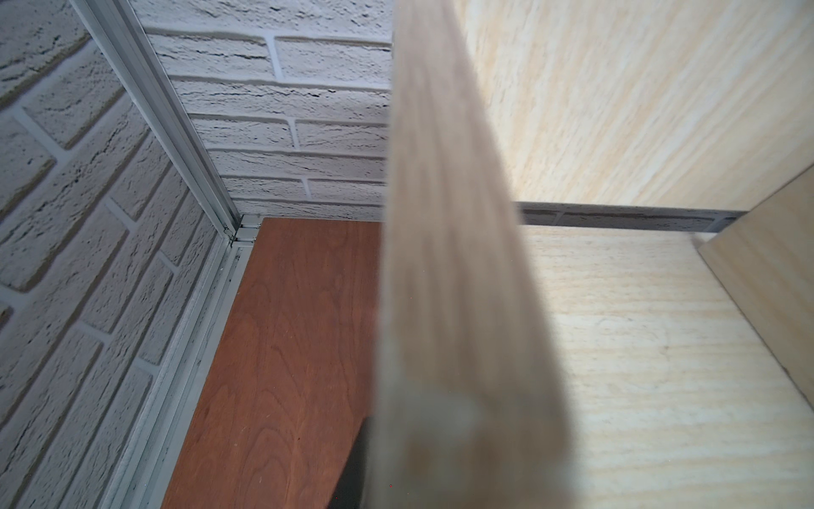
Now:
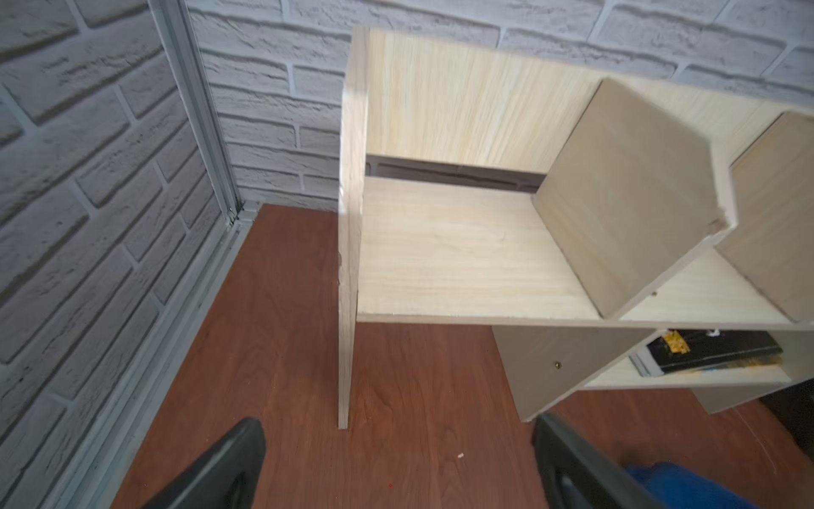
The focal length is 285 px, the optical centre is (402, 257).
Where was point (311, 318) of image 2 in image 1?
[331, 379]
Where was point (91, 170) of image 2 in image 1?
[1, 242]
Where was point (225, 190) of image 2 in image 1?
[216, 206]
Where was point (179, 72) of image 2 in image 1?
[123, 66]
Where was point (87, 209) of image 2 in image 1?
[8, 300]
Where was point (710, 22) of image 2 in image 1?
out of view
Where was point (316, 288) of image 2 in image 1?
[334, 333]
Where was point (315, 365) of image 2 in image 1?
[341, 448]
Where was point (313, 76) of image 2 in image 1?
[304, 51]
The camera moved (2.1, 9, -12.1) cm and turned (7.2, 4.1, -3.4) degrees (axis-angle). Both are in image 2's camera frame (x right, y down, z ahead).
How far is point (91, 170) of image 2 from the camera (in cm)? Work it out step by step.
Match in image 1: (1, 242)
Lens distortion: small
With the camera's turn undone = (1, 242) rotated by (-7.2, -4.1, 3.4) degrees = (-64, 251)
Parallax in x = -64 - 91 = -155 px
Pixels from centre = -64 - 402 = -466 px
Depth = (focal length * move right - pixels from centre * move ahead) / parallax = (285 * 2.1 - (-466) * (-12.1)) / (-155) = (598.5 - 5638.6) / (-155) = -5040.1 / (-155) = 32.5 cm
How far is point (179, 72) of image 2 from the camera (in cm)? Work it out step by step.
Match in image 1: (123, 66)
Lens distortion: small, but non-square pixels can throw off triangulation
Estimated depth: about 43.3 cm
